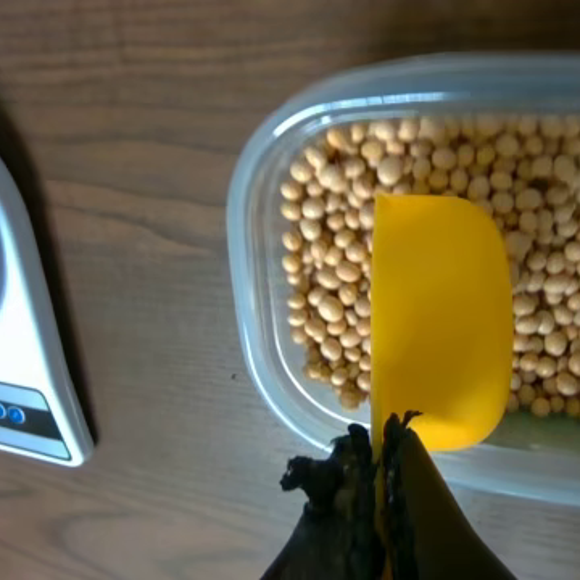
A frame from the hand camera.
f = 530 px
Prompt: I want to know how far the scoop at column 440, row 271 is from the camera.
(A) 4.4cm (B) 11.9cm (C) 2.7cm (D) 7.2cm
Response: B

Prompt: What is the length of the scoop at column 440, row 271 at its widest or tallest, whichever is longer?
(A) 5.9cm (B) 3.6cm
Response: A

